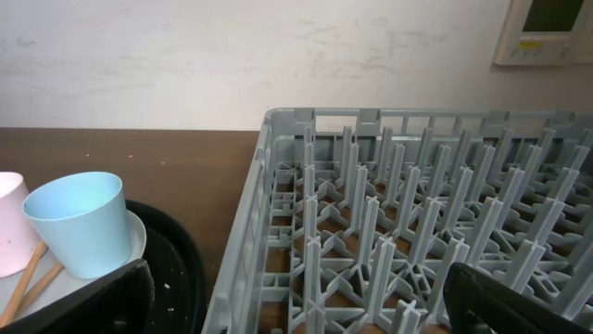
Input: From which side should air be blown at the wooden chopstick @ (x=17, y=296) to move it away from the photo's middle, right or left?
Output: right
Input: After a quarter turn clockwise of the image, which of the wooden chopstick @ (x=17, y=296) or the blue cup @ (x=75, y=218) lies closer to the right edge?
Output: the blue cup
Input: To reach the wooden chopstick @ (x=17, y=296) from the image centre, should the gripper move away from or towards the image's right edge?
Output: away from
